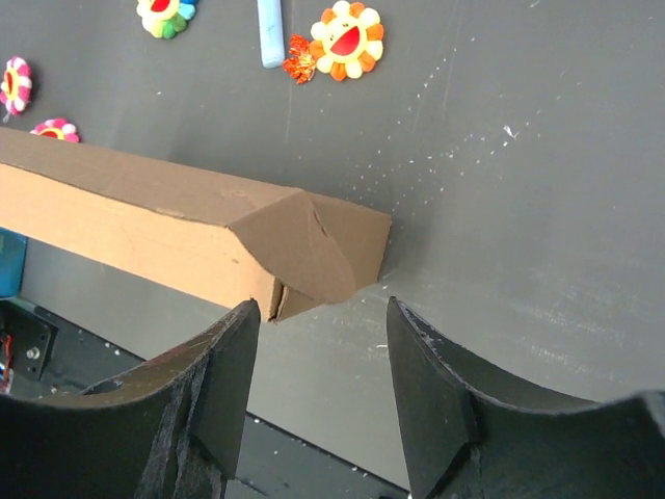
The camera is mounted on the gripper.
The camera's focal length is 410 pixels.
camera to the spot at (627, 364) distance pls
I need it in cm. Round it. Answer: 29 centimetres
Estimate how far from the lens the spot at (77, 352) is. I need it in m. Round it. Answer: 0.47 metres
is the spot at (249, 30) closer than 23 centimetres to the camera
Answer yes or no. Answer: no
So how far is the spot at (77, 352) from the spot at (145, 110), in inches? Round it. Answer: 11 inches
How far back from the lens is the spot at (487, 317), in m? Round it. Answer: 0.33 metres
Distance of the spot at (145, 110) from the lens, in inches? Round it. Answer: 18 inches
